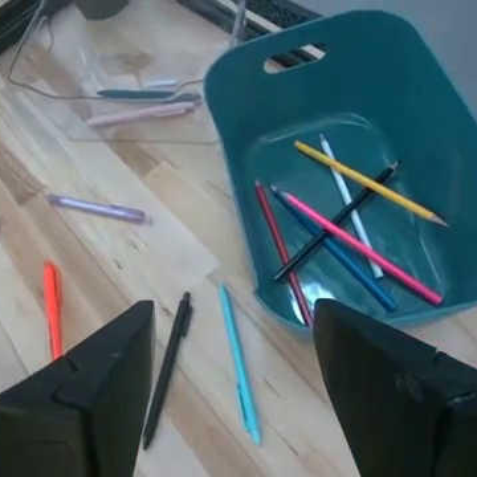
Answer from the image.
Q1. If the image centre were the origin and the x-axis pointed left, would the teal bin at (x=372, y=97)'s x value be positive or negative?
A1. Negative.

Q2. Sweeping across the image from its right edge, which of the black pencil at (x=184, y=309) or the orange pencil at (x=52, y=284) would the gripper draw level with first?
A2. The black pencil.

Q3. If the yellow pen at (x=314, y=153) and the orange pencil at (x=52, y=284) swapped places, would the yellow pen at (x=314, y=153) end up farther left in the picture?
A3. Yes.

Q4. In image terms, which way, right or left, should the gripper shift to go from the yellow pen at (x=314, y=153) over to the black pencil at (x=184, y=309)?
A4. Left.

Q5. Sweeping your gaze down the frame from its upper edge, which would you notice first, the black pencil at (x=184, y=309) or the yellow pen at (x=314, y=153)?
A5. The yellow pen.

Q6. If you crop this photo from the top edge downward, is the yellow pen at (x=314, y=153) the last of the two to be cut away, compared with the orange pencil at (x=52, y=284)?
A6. No.

